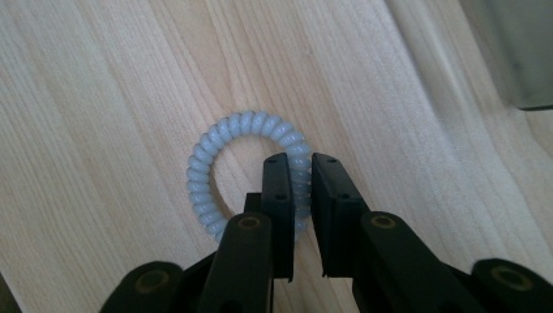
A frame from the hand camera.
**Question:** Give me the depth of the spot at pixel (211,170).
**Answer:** 4.5 in

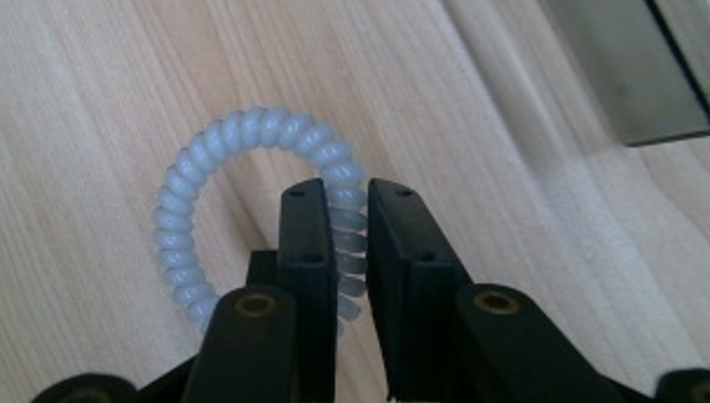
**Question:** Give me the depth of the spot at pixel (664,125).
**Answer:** 5.1 in

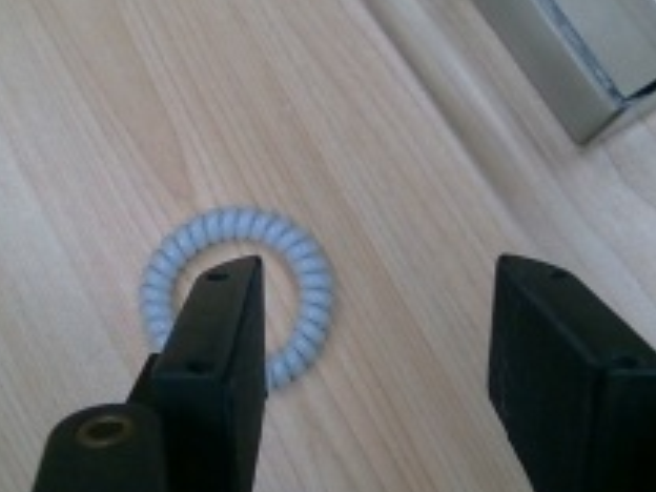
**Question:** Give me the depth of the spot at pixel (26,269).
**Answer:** 7.7 in

